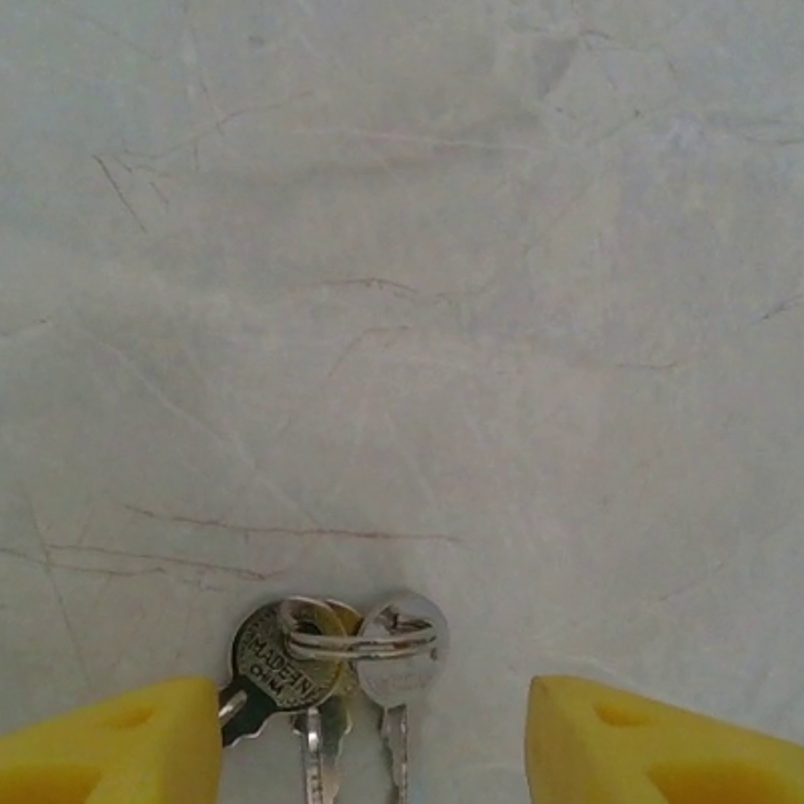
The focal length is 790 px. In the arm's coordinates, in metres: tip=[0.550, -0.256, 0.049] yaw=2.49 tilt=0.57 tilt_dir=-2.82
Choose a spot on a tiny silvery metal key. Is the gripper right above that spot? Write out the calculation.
Tiny silvery metal key: at (393, 686)
Spot straight below the gripper: (329, 673)
Error right in the picture: about 0.010 m
Error up in the picture: about -0.004 m
Picture right, in the arm's axes = (cos(yaw), sin(yaw)) = (cos(2.49), sin(2.49)) = (-0.795, 0.606)
Picture up, in the arm's axes = (-sin(yaw), cos(yaw)) = (-0.606, -0.795)
Move = error right * picture right + error up * picture up = 0.010 * (-0.795, 0.606) + (-0.004) * (-0.606, -0.795) = (-0.006, 0.009) m
Goal = tip + move = (0.550, -0.256) + (-0.006, 0.009) = (0.544, -0.247) m
Length of the move = sqrt((-0.006)^2 + 0.009^2) = 0.011 m
Lined up (within 0.02 m)? 0.011 < 0.02, so yes
